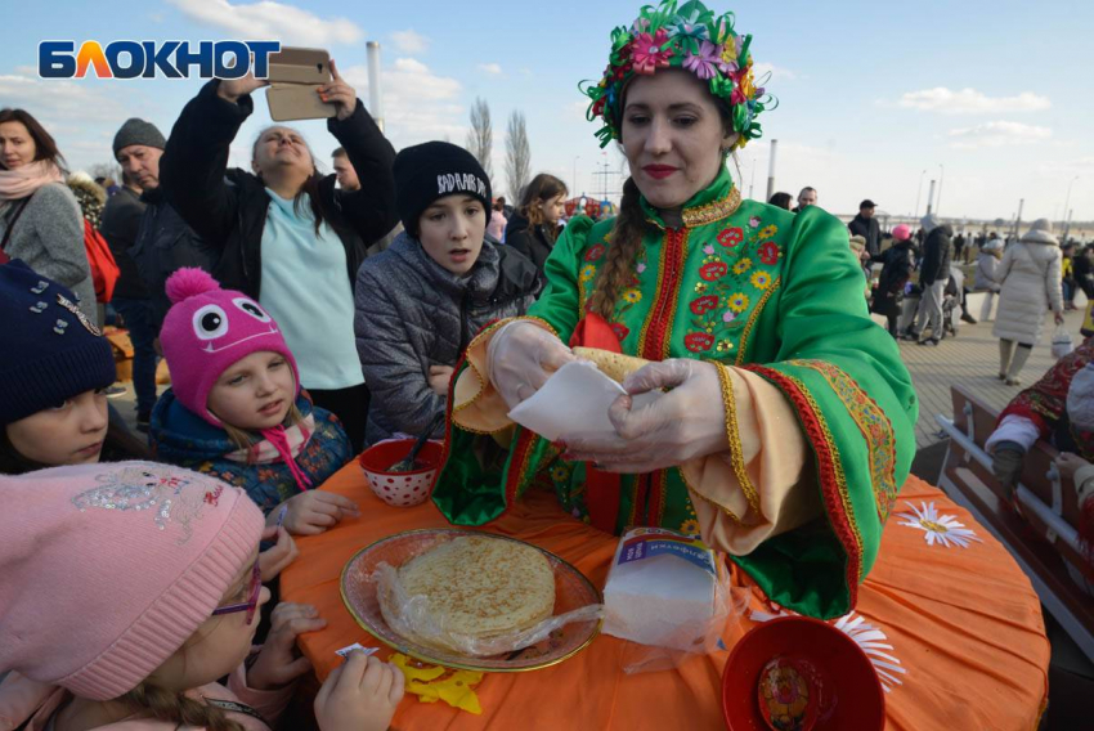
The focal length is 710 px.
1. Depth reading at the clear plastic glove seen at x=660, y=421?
roughly 26.7 inches
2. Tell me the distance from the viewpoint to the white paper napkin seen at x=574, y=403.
roughly 28.5 inches
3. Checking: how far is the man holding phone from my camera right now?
roughly 73.6 inches
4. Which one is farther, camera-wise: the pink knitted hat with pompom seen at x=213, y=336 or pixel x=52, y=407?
the pink knitted hat with pompom seen at x=213, y=336
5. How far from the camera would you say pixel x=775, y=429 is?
roughly 27.3 inches
